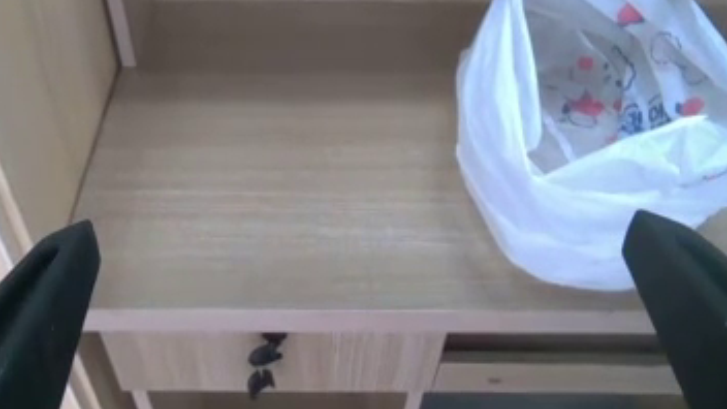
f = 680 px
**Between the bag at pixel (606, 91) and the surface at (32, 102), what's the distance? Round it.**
19 inches

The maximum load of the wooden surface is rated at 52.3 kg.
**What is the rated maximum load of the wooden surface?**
The wooden surface is rated for a maximum load of 52.3 kg.

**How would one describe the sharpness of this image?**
Somewhat soft and blurry

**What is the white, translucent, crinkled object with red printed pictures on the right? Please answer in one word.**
Bag

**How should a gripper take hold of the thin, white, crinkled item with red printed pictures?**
Gently, by its upper edge

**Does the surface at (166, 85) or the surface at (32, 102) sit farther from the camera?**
the surface at (166, 85)

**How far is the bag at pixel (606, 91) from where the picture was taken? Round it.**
26 inches

